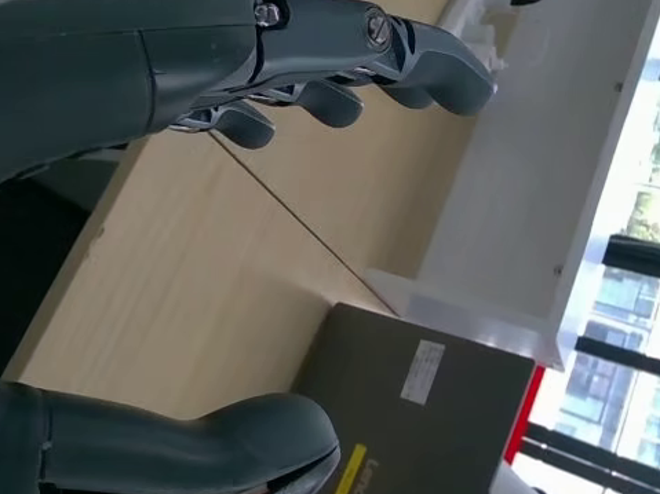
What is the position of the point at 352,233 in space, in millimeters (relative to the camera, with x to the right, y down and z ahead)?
(25, -15, 658)

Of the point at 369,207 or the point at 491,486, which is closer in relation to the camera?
the point at 491,486

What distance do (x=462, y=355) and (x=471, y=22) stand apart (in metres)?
0.42

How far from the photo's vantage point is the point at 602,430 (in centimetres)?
294.2

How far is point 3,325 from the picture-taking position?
118.2 centimetres

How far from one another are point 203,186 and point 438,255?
42.6 centimetres

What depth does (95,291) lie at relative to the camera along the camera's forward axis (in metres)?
0.38

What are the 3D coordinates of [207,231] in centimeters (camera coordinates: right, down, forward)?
(-9.6, -1.2, 46.6)

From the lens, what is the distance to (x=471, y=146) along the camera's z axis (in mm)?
843

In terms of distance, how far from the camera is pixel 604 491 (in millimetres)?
2835

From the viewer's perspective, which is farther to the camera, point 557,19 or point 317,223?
point 557,19

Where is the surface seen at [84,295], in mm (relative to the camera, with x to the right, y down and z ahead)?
(-155, 30, 376)

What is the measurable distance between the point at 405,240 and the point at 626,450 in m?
2.69

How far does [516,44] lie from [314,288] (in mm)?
510

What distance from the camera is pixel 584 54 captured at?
0.81 metres

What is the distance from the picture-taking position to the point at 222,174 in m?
0.47

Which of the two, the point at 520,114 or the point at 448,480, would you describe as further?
the point at 520,114

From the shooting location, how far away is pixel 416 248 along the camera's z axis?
79.9cm

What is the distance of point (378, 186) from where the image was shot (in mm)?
682

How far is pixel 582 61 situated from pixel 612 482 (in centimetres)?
266.2

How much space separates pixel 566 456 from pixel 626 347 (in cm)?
63.2
